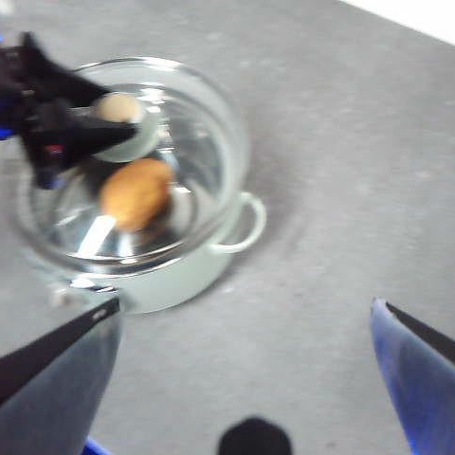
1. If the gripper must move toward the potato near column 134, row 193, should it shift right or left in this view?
Left.
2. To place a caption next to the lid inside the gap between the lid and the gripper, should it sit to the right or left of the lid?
Right.
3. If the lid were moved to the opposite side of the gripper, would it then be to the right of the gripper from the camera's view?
Yes.
